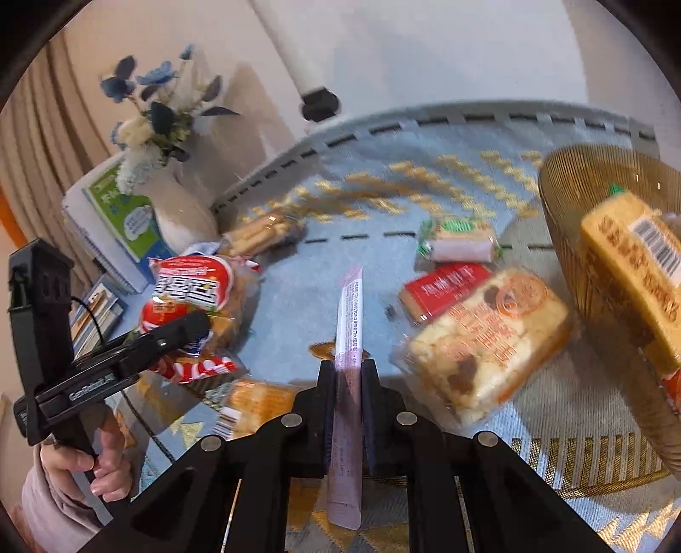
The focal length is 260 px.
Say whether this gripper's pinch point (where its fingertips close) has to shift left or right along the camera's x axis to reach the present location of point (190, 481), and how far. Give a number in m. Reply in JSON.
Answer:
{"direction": "left", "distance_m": 0.043}

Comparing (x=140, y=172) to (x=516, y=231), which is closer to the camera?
(x=516, y=231)

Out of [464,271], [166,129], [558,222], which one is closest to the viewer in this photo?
[558,222]

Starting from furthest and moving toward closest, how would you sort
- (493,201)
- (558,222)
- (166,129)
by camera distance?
1. (166,129)
2. (493,201)
3. (558,222)

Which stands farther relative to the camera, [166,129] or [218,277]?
[166,129]

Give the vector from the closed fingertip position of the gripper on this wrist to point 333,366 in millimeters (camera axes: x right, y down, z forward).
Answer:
(-5, -8, -15)

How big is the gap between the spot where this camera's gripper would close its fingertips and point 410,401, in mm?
39

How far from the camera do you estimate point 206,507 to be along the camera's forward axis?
4.2cm

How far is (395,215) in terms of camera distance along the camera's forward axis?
0.220m

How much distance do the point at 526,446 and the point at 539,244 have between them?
150 millimetres

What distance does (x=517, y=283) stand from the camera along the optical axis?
111mm

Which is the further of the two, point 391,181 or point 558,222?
point 391,181

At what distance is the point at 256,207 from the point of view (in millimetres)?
350

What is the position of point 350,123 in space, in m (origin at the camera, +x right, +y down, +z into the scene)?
(0.007, -0.147, 0.180)

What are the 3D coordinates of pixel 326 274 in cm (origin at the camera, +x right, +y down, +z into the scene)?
(-1.2, -2.1, 20.5)

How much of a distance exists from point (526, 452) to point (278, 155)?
0.311 meters

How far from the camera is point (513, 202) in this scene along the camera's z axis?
0.584ft

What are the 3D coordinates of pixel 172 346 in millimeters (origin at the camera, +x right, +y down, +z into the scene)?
(-103, 27, 133)

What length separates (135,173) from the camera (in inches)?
9.70

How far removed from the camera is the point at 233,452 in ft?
0.215

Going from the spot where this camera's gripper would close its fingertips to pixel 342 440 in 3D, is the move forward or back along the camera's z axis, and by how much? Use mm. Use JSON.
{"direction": "back", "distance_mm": 28}

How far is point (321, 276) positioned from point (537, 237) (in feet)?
0.595

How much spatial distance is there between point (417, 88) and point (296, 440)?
30.4 cm

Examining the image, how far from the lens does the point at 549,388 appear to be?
99 mm

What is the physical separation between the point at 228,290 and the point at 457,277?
0.509ft

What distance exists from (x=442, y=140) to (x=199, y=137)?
1.299 ft

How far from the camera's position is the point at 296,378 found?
0.166 m
